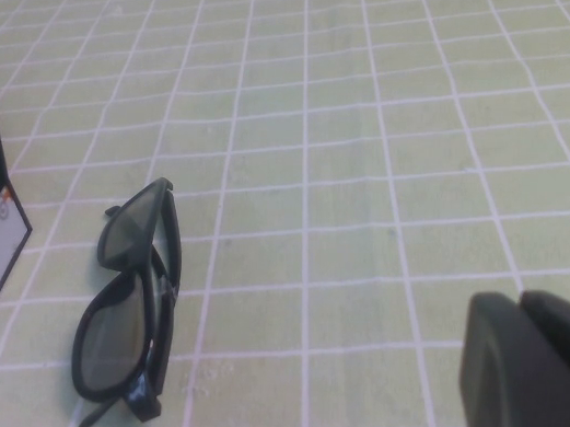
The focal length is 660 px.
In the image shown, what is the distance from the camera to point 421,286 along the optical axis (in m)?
0.31

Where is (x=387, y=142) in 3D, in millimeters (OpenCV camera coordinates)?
(62, -43, 402)

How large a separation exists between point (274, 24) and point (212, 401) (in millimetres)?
353

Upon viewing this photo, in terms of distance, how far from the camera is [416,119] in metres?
0.42

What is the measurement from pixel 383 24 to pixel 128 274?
31.4cm

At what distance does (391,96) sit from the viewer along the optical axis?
440 millimetres

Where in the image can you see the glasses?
(130, 297)

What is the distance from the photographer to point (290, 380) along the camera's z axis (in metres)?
0.28

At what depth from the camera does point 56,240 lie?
0.36 m

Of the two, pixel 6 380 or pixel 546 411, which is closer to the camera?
pixel 546 411

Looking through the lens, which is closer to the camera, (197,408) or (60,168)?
(197,408)

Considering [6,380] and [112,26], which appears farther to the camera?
[112,26]

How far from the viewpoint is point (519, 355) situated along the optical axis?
0.303 ft

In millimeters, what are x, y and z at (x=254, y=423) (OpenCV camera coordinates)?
(-12, 84, 263)

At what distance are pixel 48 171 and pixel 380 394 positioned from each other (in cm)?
25.0

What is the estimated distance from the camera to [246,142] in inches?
16.26

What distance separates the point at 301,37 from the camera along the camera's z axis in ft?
1.69

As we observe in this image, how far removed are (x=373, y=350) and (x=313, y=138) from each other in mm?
165
